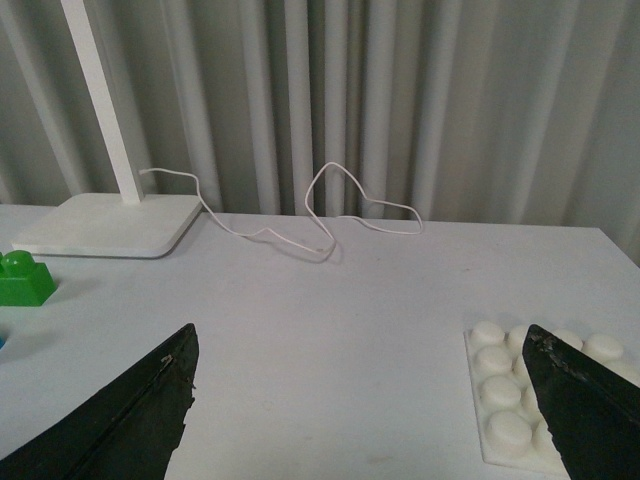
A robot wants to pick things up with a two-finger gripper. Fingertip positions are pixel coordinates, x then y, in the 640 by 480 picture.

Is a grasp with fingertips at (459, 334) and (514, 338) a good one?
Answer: Yes

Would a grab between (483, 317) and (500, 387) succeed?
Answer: Yes

